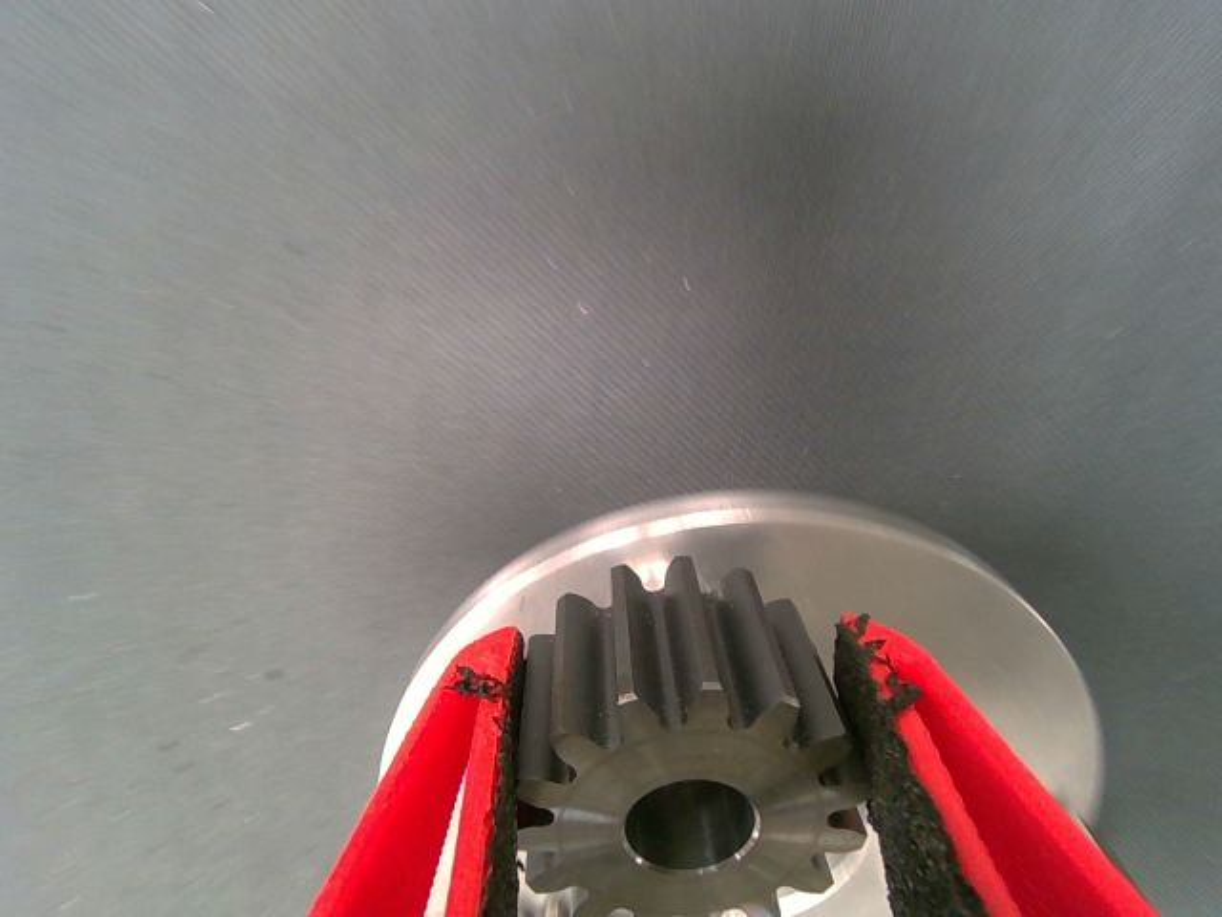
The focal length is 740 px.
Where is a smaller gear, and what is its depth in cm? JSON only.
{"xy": [673, 755], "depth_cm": 7.8}
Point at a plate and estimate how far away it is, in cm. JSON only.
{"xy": [953, 612], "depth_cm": 12.4}
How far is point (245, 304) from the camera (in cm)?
10.4
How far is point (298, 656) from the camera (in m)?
0.128
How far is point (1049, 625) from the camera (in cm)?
12.8
